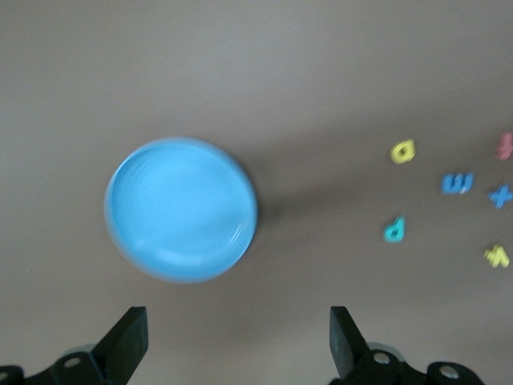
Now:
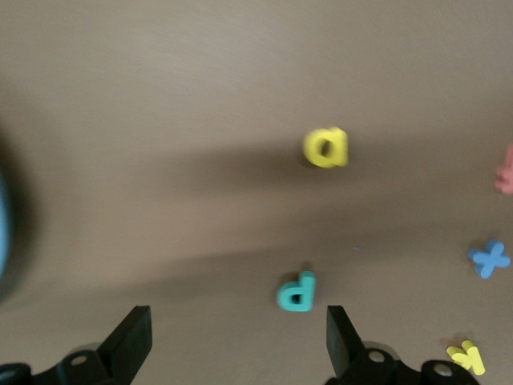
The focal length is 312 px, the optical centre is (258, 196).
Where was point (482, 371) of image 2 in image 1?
[507, 263]
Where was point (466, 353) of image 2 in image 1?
[495, 253]
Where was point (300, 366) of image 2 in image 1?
[399, 274]
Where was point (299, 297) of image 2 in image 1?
[396, 232]
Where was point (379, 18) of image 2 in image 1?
[422, 85]
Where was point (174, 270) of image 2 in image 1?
[328, 227]
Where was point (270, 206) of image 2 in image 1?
[376, 186]
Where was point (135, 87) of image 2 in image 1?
[306, 138]
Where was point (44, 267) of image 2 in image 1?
[261, 235]
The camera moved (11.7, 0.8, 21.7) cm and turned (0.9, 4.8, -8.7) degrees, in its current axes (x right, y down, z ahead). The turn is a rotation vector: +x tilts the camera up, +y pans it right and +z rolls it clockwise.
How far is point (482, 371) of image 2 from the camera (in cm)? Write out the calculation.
Match in image 1: (507, 263)
Lens distortion: small
Corrected for the turn = (507, 263) rotated by (-0.9, -4.8, 8.7) degrees = (456, 297)
Disparity in y = 297 - 371 = -74 px
Pixels from centre = 297 - 196 = 101 px
Depth = (focal length × move down - pixels from centre × move ahead) / disparity = (312 × 0.8 - 101 × 21.7) / (-74) = (249.6 - 2191.7) / (-74) = -1942.1 / (-74) = 26.2 cm
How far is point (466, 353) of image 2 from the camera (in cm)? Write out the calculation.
Match in image 1: (495, 253)
Lens distortion: small
Corrected for the turn = (495, 253) rotated by (-0.9, -4.8, 8.7) degrees = (446, 286)
Disparity in y = 286 - 353 = -67 px
Pixels from centre = 286 - 196 = 90 px
Depth = (focal length × move down - pixels from centre × move ahead) / disparity = (312 × 0.8 - 90 × 21.7) / (-67) = (249.6 - 1953) / (-67) = -1703.4 / (-67) = 25.4 cm
